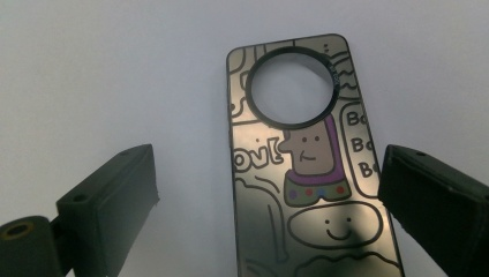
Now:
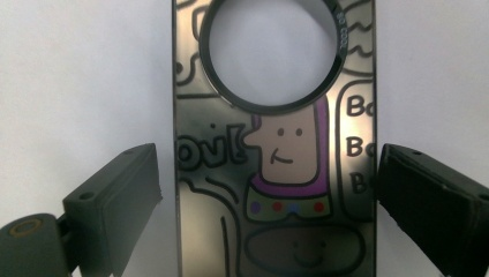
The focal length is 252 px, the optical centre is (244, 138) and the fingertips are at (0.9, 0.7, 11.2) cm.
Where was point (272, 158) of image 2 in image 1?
[300, 157]
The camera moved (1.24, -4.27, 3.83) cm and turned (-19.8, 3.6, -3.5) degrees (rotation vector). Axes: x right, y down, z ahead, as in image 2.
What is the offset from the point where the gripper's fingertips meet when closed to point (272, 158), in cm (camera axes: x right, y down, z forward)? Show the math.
Match in image 1: (300, 157)
Lens distortion: small
With the camera's turn undone = (300, 157) rotated by (19.8, -3.6, 3.5) degrees = (286, 72)
Disparity in y = 72 - 158 = -86 px
Pixels from centre = 72 - 138 = -66 px
Depth = (focal length * move down - pixels from centre * move ahead) / disparity = (252 * (-4.27) - (-66) * 3.83) / (-86) = (-1076.04 - (-252.78)) / (-86) = -823.26 / (-86) = 9.6 cm
Right of the camera = (x - centre x) * depth / focal length = (272 - 244) * 9.6 / 252 = 1.1 cm
Down from the camera = (y - centre y) * depth / focal length = (158 - 138) * 9.6 / 252 = 0.8 cm
From the fingertips = (right, down, depth) - fingertips = (1.1, 0.8, 9.6) - (0.9, 0.7, 11.2) = (0.2, 0.1, -1.6) cm
Would the fingertips close on that exact spot? yes
